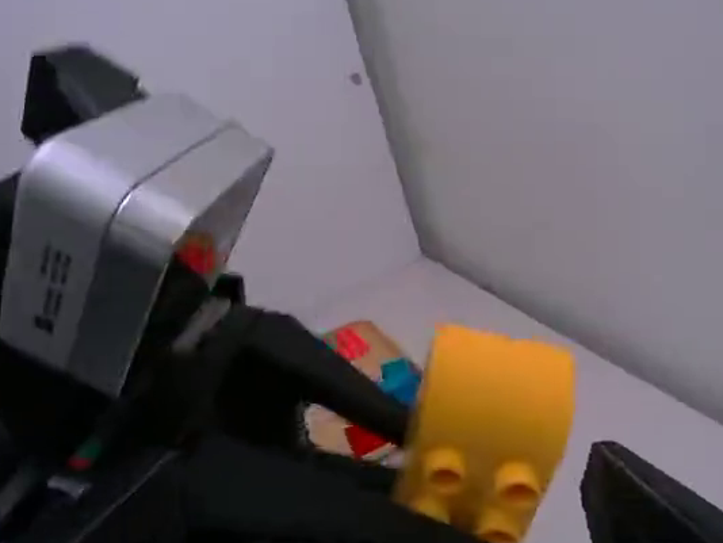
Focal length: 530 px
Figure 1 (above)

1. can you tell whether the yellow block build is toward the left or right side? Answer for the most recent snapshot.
right
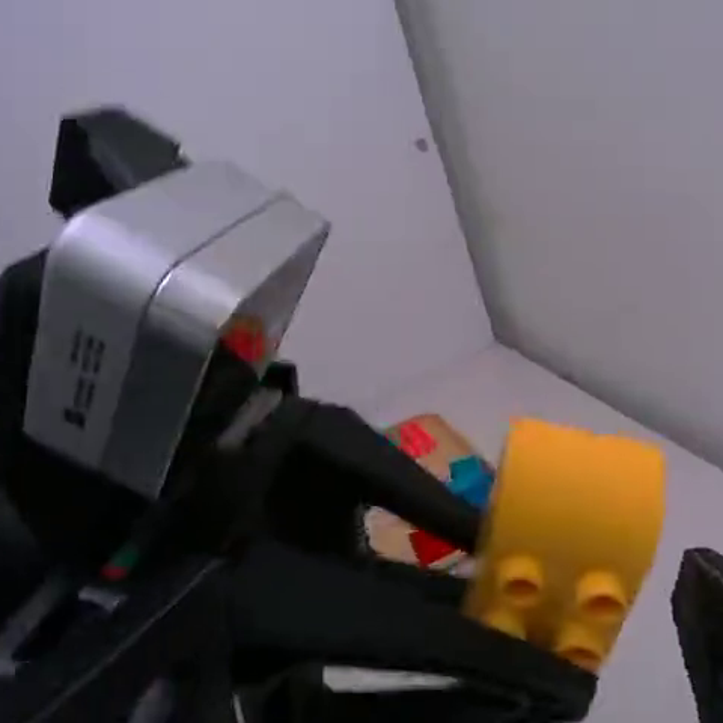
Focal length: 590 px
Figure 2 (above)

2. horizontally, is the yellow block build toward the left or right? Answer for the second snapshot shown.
right
